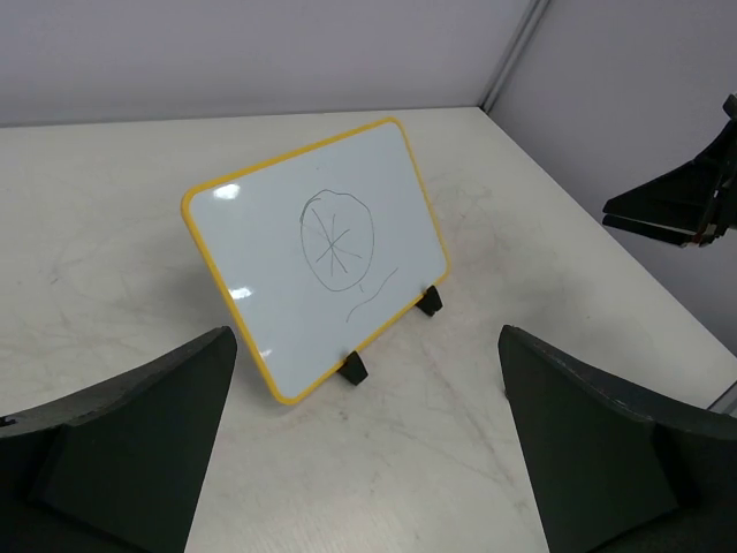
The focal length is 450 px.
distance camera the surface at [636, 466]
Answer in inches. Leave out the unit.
2.9
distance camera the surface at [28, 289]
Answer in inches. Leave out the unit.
17.0
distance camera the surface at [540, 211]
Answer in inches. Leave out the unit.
32.1
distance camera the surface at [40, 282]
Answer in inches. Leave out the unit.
17.4
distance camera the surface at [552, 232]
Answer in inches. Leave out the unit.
30.8
